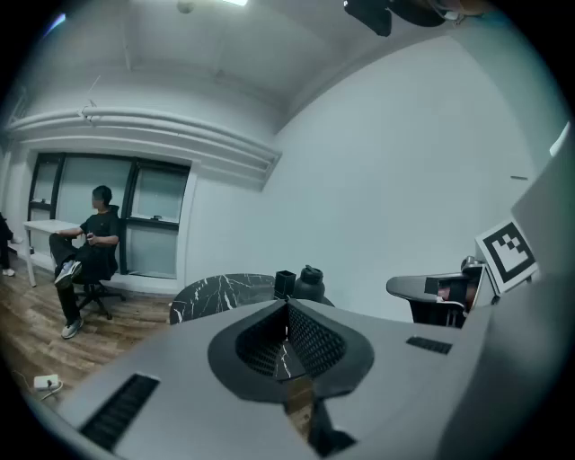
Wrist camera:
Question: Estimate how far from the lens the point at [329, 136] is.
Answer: About 92.3 cm.

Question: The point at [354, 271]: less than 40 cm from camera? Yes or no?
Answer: No.

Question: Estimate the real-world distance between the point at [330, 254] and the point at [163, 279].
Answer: About 224.8 cm.

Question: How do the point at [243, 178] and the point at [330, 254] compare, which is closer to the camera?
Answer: The point at [330, 254].

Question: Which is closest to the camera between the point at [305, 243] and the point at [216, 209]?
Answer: The point at [305, 243].

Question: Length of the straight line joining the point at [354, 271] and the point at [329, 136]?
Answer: About 101.2 cm.

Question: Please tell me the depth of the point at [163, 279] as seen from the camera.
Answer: About 152.2 cm.

